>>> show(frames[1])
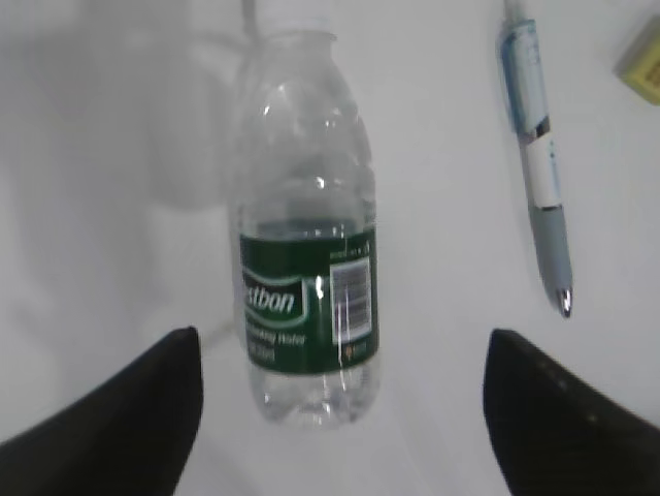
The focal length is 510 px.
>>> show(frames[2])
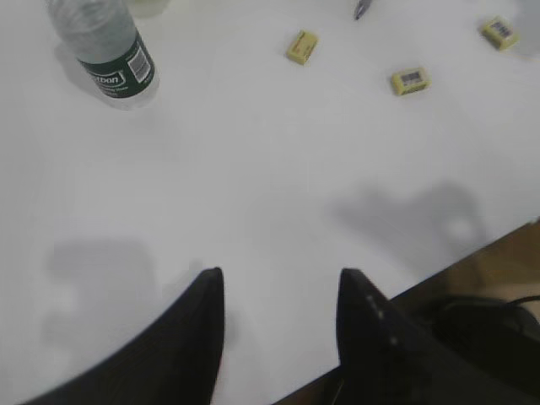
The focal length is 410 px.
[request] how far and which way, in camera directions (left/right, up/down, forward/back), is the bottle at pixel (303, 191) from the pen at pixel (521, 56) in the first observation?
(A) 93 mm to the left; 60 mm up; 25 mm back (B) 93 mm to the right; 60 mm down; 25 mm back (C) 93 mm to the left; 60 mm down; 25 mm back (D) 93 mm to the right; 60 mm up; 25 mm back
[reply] (C) 93 mm to the left; 60 mm down; 25 mm back
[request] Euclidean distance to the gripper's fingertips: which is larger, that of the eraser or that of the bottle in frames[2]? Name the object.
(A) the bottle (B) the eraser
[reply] (B) the eraser
